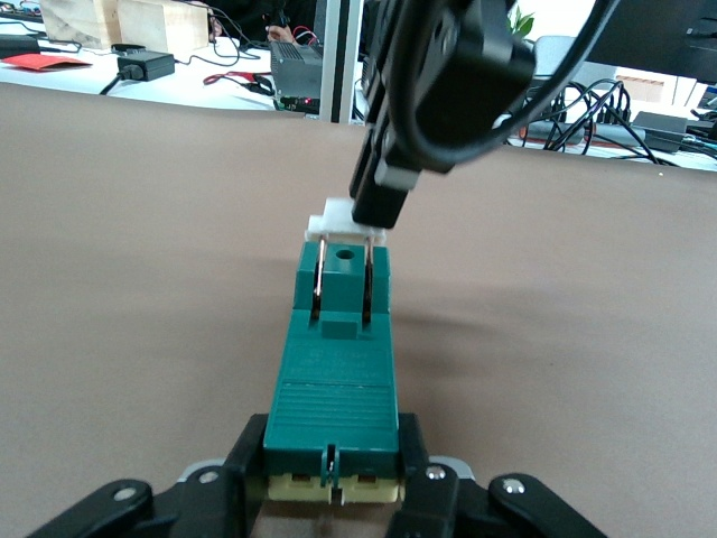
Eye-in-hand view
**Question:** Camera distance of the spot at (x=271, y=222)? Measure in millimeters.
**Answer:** about 314mm

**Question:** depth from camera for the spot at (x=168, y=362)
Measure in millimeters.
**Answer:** about 192mm

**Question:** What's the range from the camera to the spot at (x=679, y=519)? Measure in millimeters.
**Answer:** about 158mm

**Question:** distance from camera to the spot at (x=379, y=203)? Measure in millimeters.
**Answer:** about 194mm

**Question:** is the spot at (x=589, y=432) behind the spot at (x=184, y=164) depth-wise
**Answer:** no

